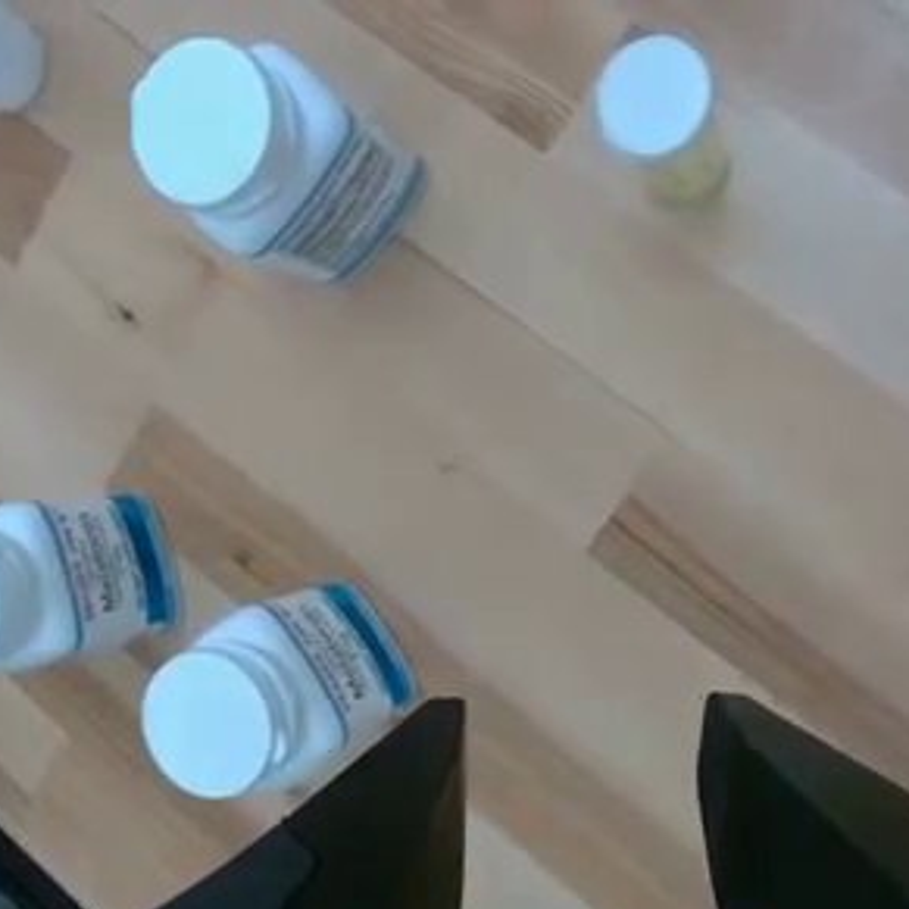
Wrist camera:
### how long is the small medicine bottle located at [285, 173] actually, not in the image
8.3 centimetres end to end.

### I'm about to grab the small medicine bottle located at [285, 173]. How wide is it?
About 4.8 centimetres across.

